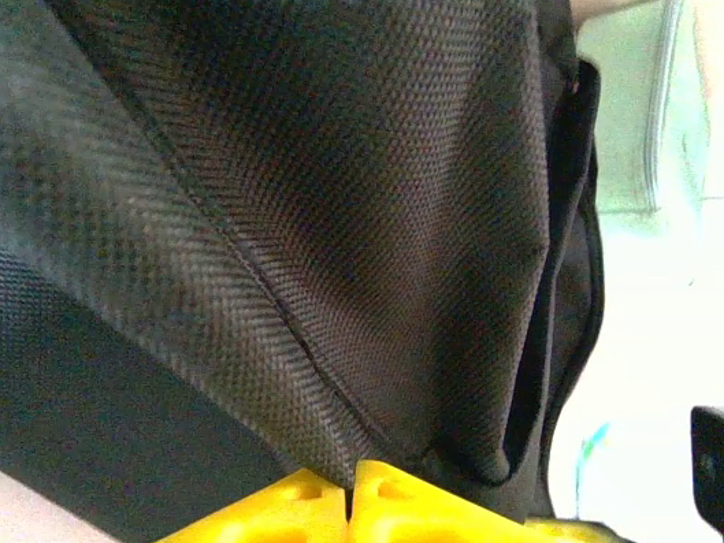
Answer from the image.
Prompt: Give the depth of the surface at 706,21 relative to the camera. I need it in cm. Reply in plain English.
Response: 55.6 centimeters, roughly.

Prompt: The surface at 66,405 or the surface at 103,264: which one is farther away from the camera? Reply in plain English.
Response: The surface at 66,405 is further away.

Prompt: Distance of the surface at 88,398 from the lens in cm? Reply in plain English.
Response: Somewhere near 13.8 centimeters.

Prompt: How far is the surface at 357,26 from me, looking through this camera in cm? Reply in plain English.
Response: It's about 7.7 centimeters away.

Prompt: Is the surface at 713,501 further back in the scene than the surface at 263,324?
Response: yes

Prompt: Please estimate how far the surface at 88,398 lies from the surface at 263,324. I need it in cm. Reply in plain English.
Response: About 8.6 centimeters apart.

